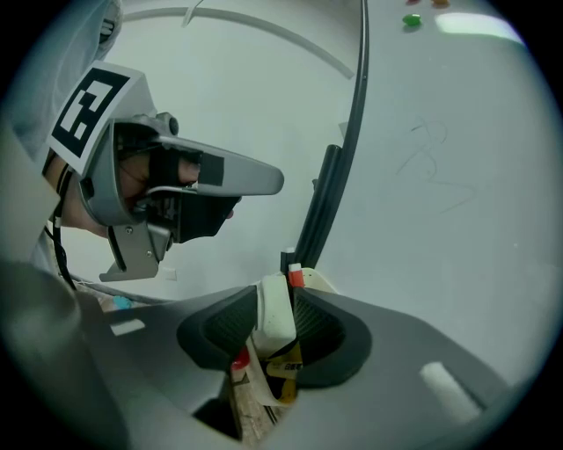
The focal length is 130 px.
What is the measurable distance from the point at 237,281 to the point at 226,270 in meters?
0.117

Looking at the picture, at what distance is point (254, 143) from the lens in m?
0.602

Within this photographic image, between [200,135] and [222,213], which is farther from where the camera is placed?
[200,135]

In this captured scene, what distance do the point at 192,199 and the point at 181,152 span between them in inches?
2.13

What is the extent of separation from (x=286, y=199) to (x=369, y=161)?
0.637 metres

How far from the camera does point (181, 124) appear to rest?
1.494ft

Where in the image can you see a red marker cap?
[296,278]

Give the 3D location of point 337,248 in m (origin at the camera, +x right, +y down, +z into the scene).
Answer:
(0.068, 0.031, 0.152)

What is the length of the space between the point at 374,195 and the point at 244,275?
854 mm

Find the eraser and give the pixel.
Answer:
[274,315]

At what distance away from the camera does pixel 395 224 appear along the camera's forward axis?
9.7 cm

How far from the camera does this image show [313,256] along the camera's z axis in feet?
0.584

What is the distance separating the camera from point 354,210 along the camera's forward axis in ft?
0.444

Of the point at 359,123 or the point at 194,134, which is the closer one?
the point at 359,123

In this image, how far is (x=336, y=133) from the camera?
71.1 centimetres

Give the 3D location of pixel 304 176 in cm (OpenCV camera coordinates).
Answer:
(13.5, -26.8, 74.0)

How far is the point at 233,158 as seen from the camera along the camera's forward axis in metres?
0.085

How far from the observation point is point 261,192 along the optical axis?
11.1 cm

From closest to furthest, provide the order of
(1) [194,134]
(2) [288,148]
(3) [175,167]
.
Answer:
(3) [175,167]
(1) [194,134]
(2) [288,148]
